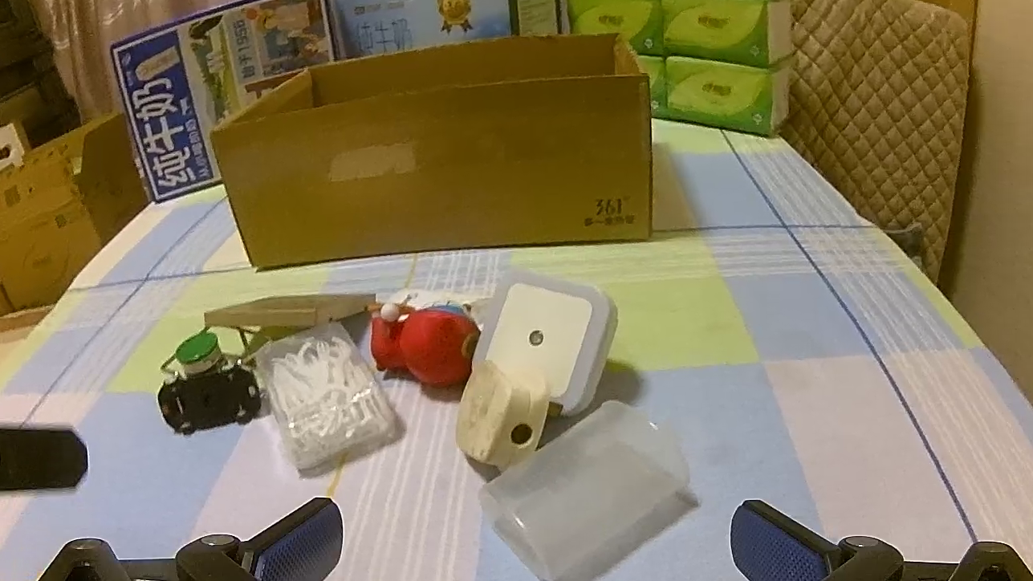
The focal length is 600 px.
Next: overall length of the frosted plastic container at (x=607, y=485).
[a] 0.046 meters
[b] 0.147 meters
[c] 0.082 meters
[c] 0.082 meters

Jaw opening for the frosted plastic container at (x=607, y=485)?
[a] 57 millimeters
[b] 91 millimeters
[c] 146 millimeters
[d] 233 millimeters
[a] 57 millimeters

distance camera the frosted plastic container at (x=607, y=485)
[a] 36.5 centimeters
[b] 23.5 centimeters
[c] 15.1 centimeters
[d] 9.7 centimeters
[b] 23.5 centimeters

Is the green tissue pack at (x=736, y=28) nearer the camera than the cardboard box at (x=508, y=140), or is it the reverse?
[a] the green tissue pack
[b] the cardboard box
[b] the cardboard box

